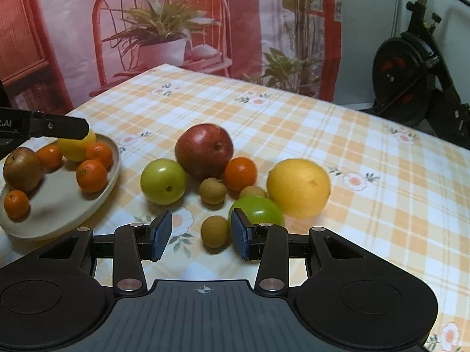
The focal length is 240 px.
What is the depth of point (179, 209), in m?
0.246
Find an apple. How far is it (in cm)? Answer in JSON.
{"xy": [204, 150], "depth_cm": 24.2}
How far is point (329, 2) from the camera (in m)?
0.676
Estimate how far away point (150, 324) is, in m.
0.043
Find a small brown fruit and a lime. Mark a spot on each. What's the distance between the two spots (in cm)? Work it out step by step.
Small brown fruit: pixel (214, 232), depth ≈ 19.7 cm
Lime: pixel (258, 211), depth ≈ 18.2 cm
Gap in the image plane ≈ 3.9 cm
Depth gap = 19.7 - 18.2 = 1.5 cm
Distance = √(gap in the image plane² + depth gap²) = √(3.9² + 1.5²) = 4.2 cm
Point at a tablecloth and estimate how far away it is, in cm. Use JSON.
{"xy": [374, 205], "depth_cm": 20.7}
